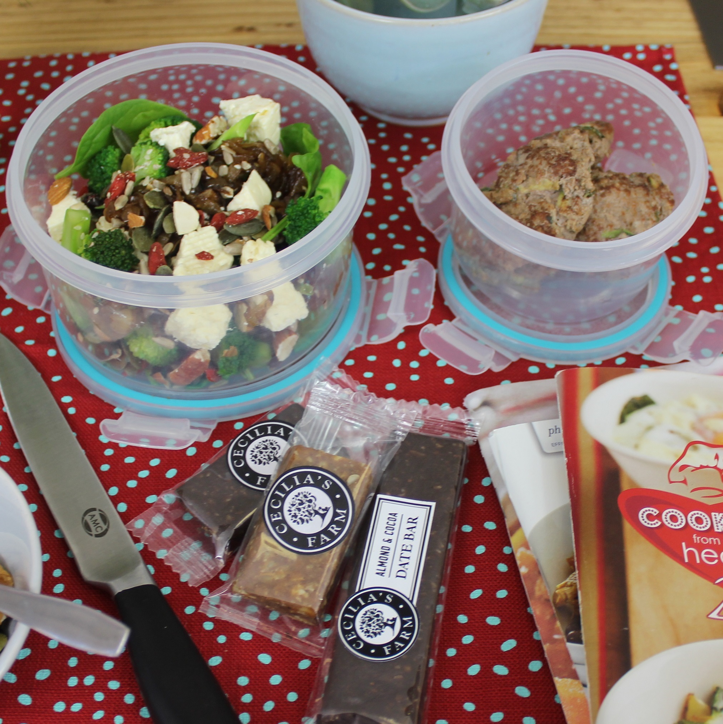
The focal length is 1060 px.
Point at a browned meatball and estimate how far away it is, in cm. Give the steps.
Pixel: (549, 183)
Endpoints: (520, 222), (587, 130)
Size in the image = √((587 − 520)² + (222 − 130)²) = 114 px
Real size ≈ 5.0 cm
Depth = focal length × real size / size in the image = 1060 × 5.0 / 114 = 46.5 cm
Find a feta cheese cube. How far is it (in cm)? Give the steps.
Pixel: (199, 325)
Endpoints: (166, 328), (230, 321)
Size in the image = √((230 − 166)² + (328 − 321)²) = 64 px
Real size ≈ 2.6 cm
Depth = focal length × real size / size in the image = 1060 × 2.6 / 64 = 43.1 cm
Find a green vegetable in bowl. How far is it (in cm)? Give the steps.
Pixel: (118, 119)
Endpoints: (55, 174), (162, 103)
Size in the image = √((162 − 55)² + (174 − 103)²) = 128 px
Real size ≈ 5.9 cm
Depth = focal length × real size / size in the image = 1060 × 5.9 / 128 = 48.9 cm
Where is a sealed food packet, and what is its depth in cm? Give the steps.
Pixel: (311, 515)
Endpoints: (259, 632), (367, 393)
Size in the image = √((367 − 259)² + (632 − 393)²) = 262 px
Real size ≈ 10.1 cm
Depth = focal length × real size / size in the image = 1060 × 10.1 / 262 = 40.9 cm
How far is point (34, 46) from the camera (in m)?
0.604
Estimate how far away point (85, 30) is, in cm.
61.1
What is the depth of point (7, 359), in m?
0.462
